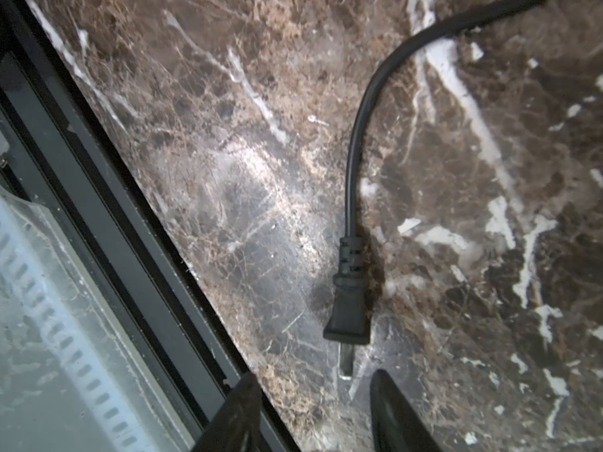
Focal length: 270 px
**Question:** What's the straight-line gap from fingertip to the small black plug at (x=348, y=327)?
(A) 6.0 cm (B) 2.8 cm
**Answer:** (B) 2.8 cm

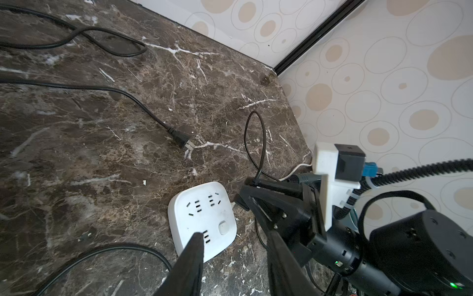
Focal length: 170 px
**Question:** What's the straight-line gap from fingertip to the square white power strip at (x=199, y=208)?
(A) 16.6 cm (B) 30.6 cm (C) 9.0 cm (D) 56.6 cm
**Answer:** (A) 16.6 cm

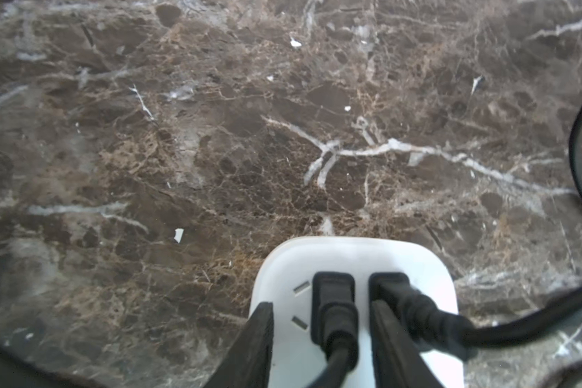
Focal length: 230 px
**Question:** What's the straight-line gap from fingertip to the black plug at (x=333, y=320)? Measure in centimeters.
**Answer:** 1.7 cm

